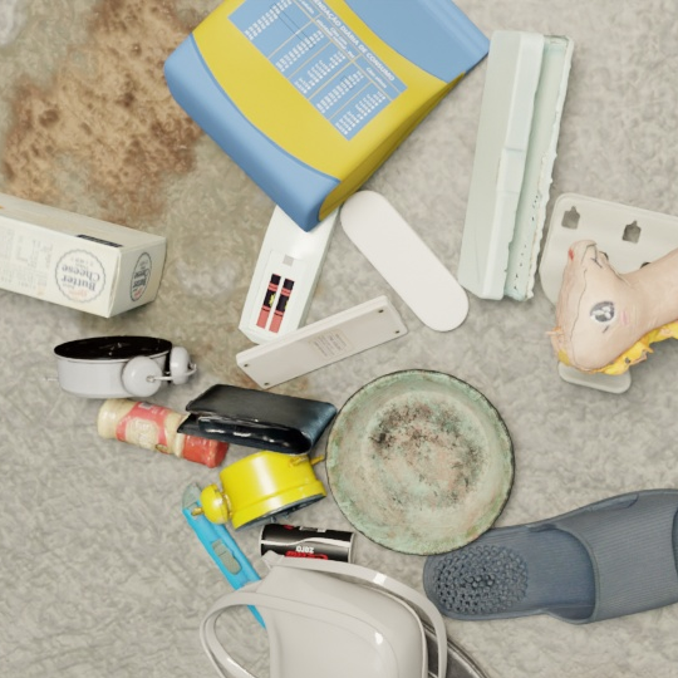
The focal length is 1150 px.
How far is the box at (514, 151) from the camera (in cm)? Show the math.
Edges: (533, 33), (494, 300)
Physical span ≈ 20.7 cm
Span in the image = √((533 - 494)² + (300 - 33)²) = 270 px
Distance = focal length · physical span / span in the image = 1150 · 20.7 / 270 = 88.2 cm
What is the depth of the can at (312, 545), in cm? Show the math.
Edges: (260, 538), (353, 546)
Physical span ≈ 8.1 cm
Span in the image = √((353 - 260)² + (546 - 538)²) = 93 px
Distance = focal length · physical span / span in the image = 1150 · 8.1 / 93 = 100.2 cm
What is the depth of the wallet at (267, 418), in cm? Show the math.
Edges: (185, 407), (324, 432)
Physical span ≈ 11.6 cm
Span in the image = √((324 - 185)² + (432 - 407)²) = 141 px
Distance = focal length · physical span / span in the image = 1150 · 11.6 / 141 = 94.6 cm
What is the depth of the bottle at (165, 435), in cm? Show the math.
Edges: (98, 412), (228, 448)
Physical span ≈ 11.6 cm
Span in the image = √((228 - 98)² + (448 - 412)²) = 135 px
Distance = focal length · physical span / span in the image = 1150 · 11.6 / 135 = 98.8 cm
